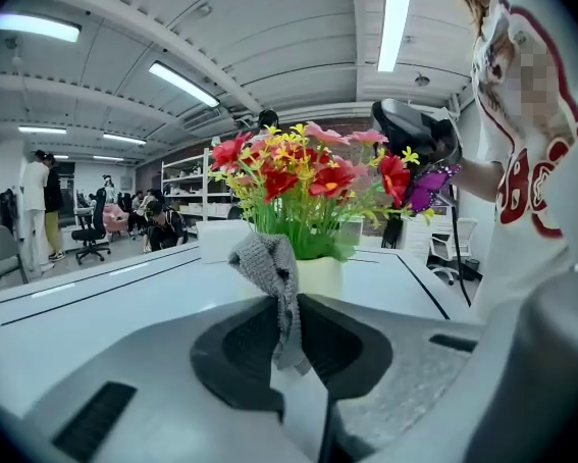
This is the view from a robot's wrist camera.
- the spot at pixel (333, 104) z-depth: 2.04 meters.
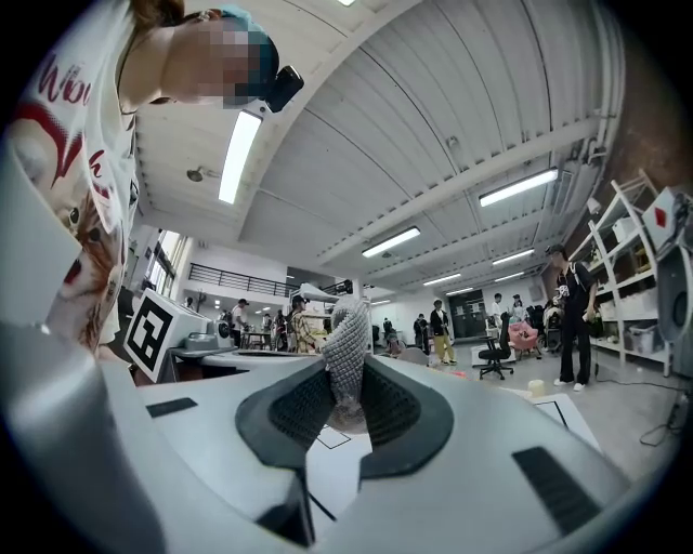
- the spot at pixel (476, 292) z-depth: 5.02 meters.
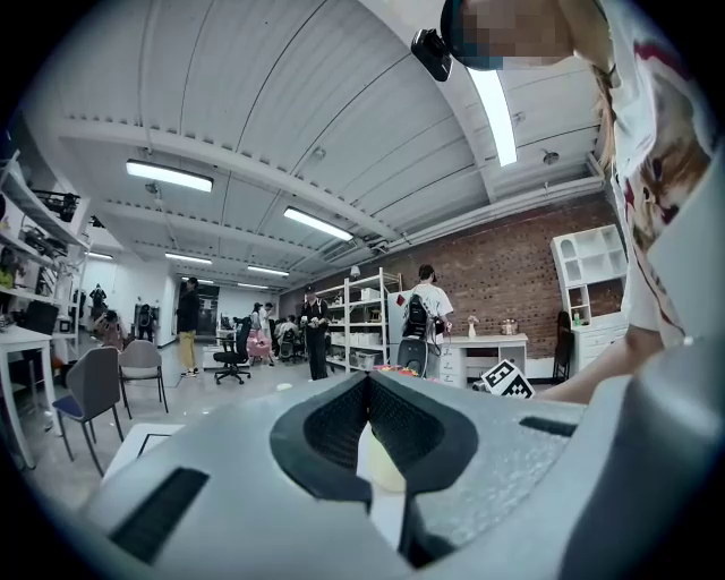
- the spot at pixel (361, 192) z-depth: 2.38 meters.
